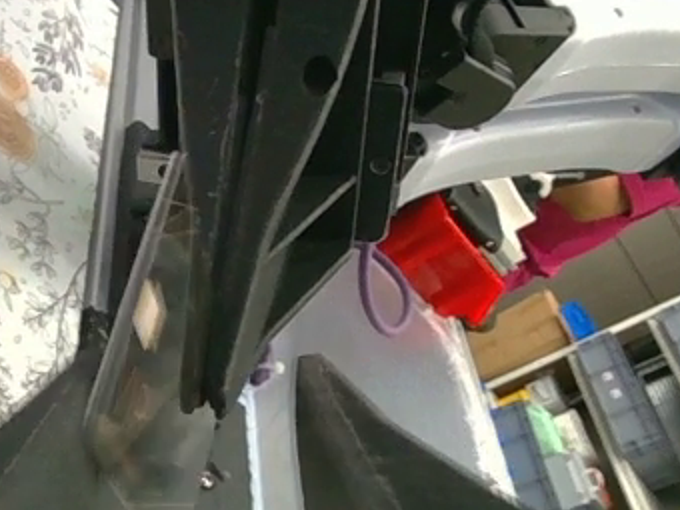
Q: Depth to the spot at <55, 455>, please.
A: 0.10 m
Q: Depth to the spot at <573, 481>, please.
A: 3.52 m
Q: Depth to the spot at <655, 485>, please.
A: 3.93 m
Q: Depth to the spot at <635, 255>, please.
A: 4.90 m
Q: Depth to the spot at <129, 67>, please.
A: 0.58 m
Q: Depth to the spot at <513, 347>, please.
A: 4.52 m
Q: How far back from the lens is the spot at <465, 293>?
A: 0.94 m
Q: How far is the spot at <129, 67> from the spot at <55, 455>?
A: 0.52 m
